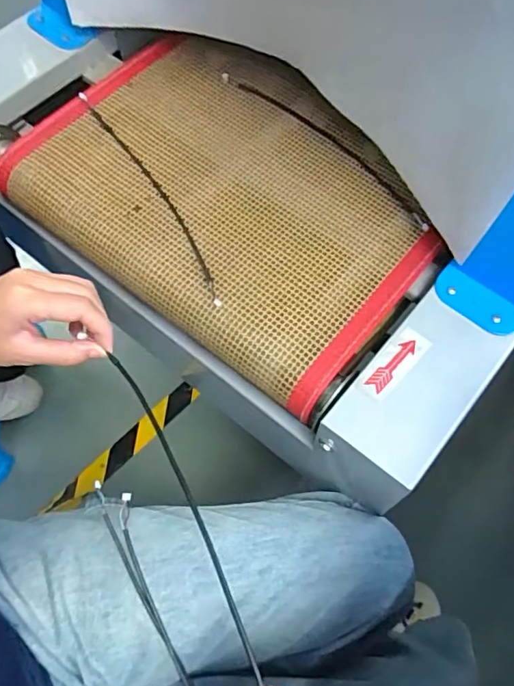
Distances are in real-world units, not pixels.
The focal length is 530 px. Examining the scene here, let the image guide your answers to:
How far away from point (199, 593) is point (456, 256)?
0.346 meters

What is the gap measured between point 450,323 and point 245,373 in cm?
18.1

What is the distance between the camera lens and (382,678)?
44.6 cm

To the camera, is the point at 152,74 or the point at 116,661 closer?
the point at 116,661

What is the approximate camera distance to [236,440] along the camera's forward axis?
1002 millimetres

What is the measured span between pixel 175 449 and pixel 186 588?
1.946ft

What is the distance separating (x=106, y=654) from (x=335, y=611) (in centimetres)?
18.4

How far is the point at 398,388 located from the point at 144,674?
30.1cm

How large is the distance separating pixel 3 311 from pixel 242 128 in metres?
0.335

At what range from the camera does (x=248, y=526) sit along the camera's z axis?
1.457 ft

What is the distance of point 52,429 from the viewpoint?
1.020 meters

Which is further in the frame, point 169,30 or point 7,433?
point 7,433

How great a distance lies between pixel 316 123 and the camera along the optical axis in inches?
21.73

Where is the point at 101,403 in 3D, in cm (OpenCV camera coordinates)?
(-29.7, 11.8, 104.1)

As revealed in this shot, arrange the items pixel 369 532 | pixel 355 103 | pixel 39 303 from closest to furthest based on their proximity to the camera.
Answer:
pixel 39 303
pixel 369 532
pixel 355 103

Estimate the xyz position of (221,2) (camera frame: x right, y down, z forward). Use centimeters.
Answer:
(-3.1, -30.3, 50.1)

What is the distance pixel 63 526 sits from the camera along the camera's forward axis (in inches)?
17.42

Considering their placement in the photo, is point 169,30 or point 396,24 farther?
point 169,30

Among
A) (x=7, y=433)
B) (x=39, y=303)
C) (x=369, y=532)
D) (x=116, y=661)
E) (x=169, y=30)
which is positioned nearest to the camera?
(x=39, y=303)

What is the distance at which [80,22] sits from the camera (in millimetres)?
594

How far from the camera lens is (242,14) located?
0.503 m

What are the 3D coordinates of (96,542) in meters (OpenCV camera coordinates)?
(-0.129, 0.161, 0.428)

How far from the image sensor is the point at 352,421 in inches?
15.90
